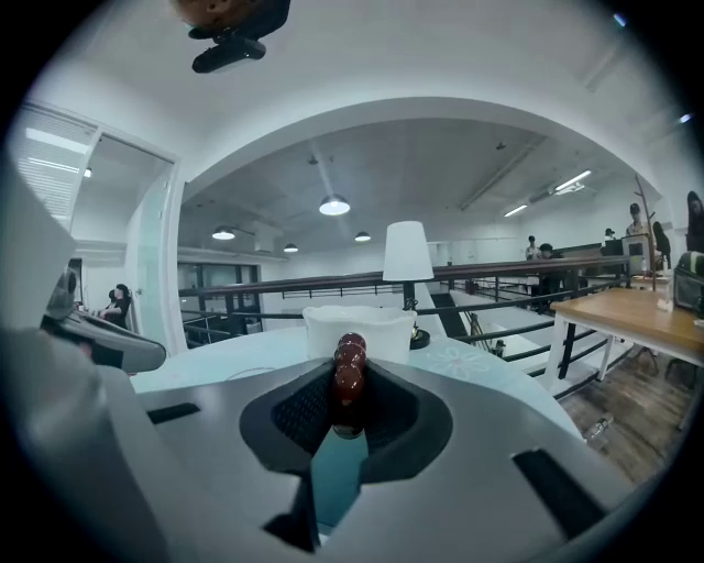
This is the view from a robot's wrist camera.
Depth comparison between the spot at pixel x=361, y=139 and the spot at pixel x=363, y=262: which is farther? Answer in a sentence.
Between the spot at pixel x=361, y=139 and the spot at pixel x=363, y=262, the more distant from the lens is the spot at pixel x=363, y=262.

how far between the spot at pixel x=361, y=173 and the spot at pixel x=235, y=291
(in feet) Answer in a sentence.
Between the spot at pixel x=361, y=173 and the spot at pixel x=235, y=291, the distance is 12.0 ft.

How distant is the spot at pixel x=226, y=291 from the spot at pixel x=232, y=242, in feet? Answer in a sentence.
Taking depth into account, the spot at pixel x=232, y=242 and the spot at pixel x=226, y=291 are 14.7 ft apart.

What's the camera depth reading for the spot at pixel x=232, y=242, in feet? Answer in a sentence.
From the lens, the spot at pixel x=232, y=242 is about 14.6 ft away.

